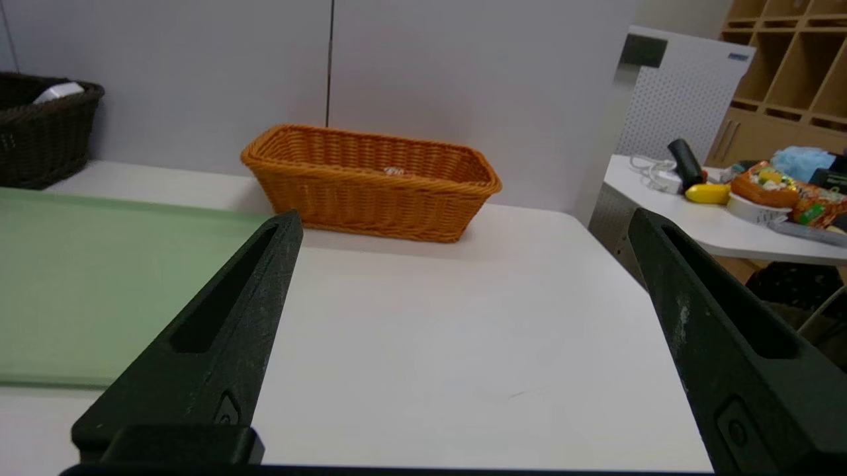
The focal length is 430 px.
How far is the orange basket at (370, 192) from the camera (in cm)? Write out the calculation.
Actual span ≈ 25.5 cm
Opposite edges: (248, 169), (487, 199)
Span in the image = √((487 - 248)² + (199 - 169)²) = 241 px
Distance from the camera = focal length · actual span / span in the image = 430 · 25.5 / 241 = 45.5 cm
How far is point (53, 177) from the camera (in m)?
0.51
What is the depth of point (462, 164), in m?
0.62
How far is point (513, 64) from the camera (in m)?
0.59
